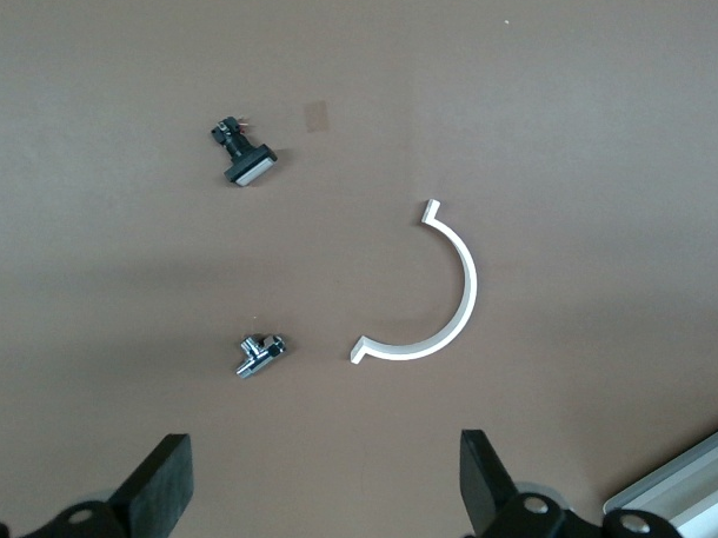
[request] If I'm looking through this camera, how far away is the point at <17, 246>? Use inches. No need to be exact. Leave out the unit.
[reply] 19
[request] What distance is the point at <345, 180> from the camera at? Use inches. No need to be exact. Leave out the unit.
[reply] 19
[request] what is distance of the point at <214, 463> to the camera
Use inches. No need to be exact. Leave out the unit.
[reply] 21
[request] From the camera, how far is the point at <134, 449>? Use inches. No need to be exact. Leave out the unit.
[reply] 21
